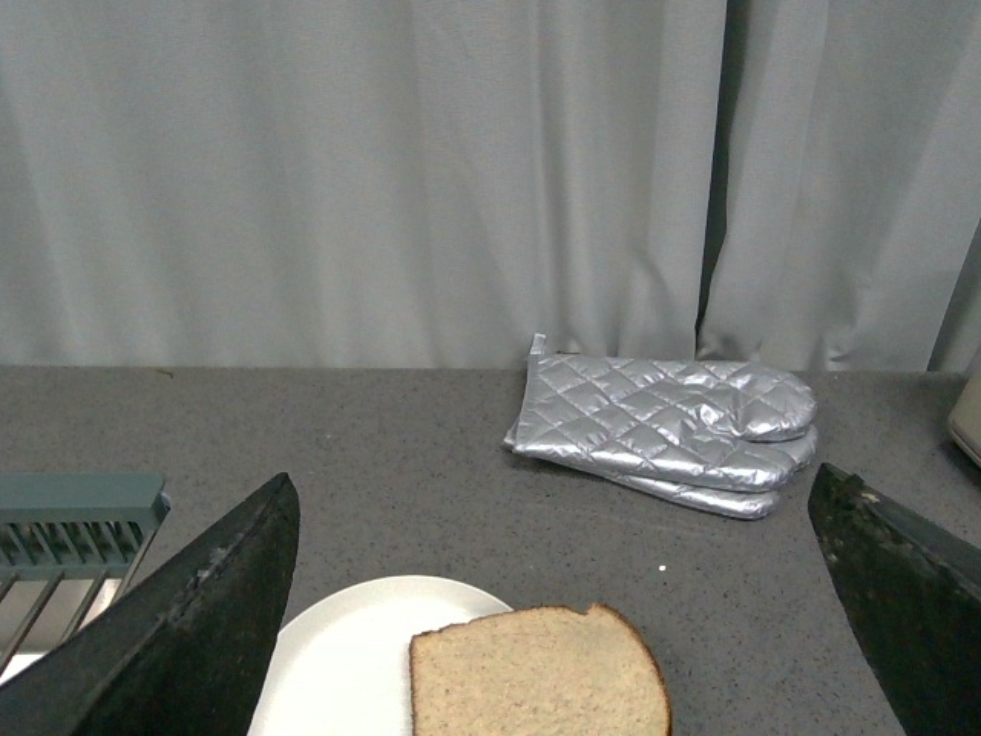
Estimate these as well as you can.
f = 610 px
how far do the fingers have to go forward to get to the bread
Answer: 5 inches
wrist view, how much up or down to line the jaws with the bread?
Answer: down 9 inches
